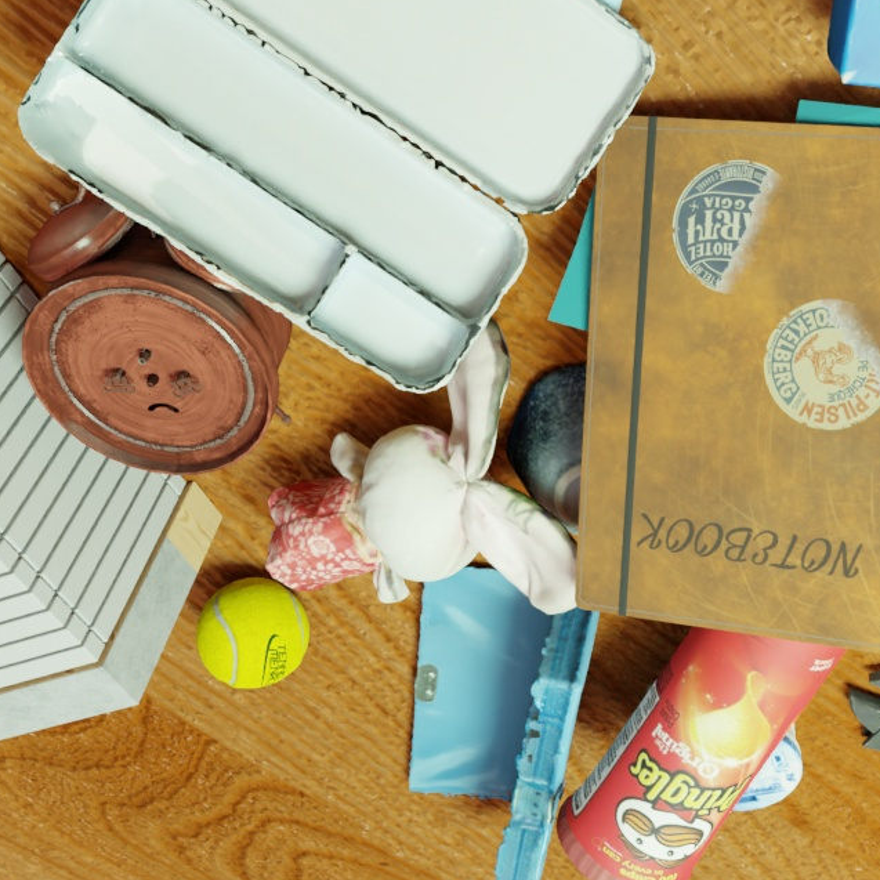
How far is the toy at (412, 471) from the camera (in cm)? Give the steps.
Opposite edges: (268, 547), (575, 547)
True span ≈ 16.2 cm
Apparent span = 575 - 268 = 307 px
Focal length ≈ 1270 px
Depth = focal length × true span / apparent span = 1270 × 16.2 / 307 = 67.0 cm
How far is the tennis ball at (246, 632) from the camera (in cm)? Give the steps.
Opposite edges: (196, 632), (310, 632)
True span ≈ 6.8 cm
Apparent span = 310 - 196 = 114 px
Depth = focal length × true span / apparent span = 1270 × 6.8 / 114 = 75.8 cm
